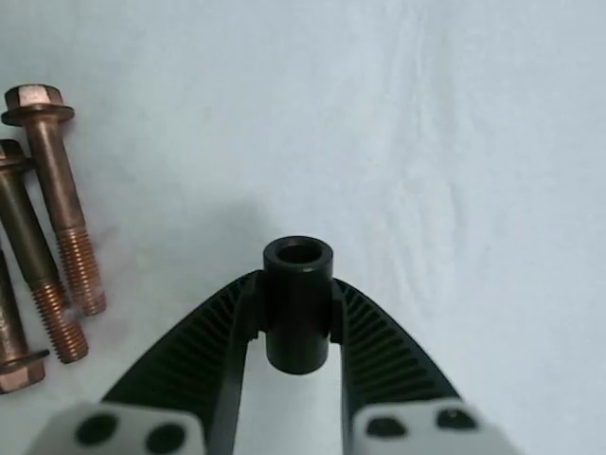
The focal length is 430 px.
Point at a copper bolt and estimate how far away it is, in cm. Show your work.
Pixel: (36, 108)
Endpoints: (26, 86), (100, 275)
Size in pixels = √((100 − 26)² + (275 − 86)²) = 203 px
Actual size ≈ 6.4 cm
Distance = focal length × actual size / size in pixels = 430 × 6.4 / 203 = 13.6 cm
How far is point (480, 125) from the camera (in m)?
0.147
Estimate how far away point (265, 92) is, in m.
0.148
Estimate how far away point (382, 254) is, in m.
0.149
